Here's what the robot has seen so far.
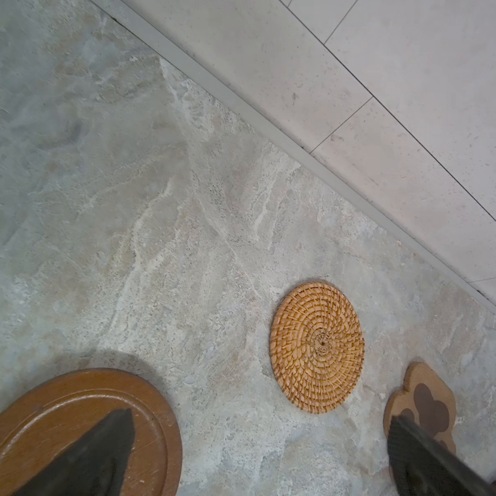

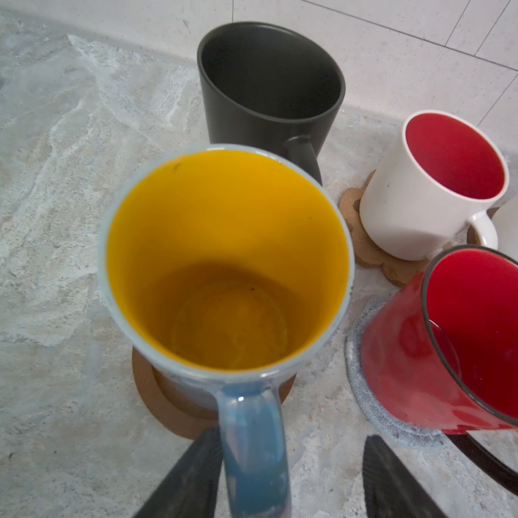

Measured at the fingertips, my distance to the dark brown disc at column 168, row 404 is 11.2 centimeters.
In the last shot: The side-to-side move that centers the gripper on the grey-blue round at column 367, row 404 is 5.5 centimeters to the right.
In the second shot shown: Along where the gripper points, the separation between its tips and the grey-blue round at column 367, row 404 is 8.4 centimeters.
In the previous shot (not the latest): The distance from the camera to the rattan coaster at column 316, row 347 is 25.2 centimeters.
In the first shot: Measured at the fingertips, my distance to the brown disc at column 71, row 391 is 12.8 centimeters.
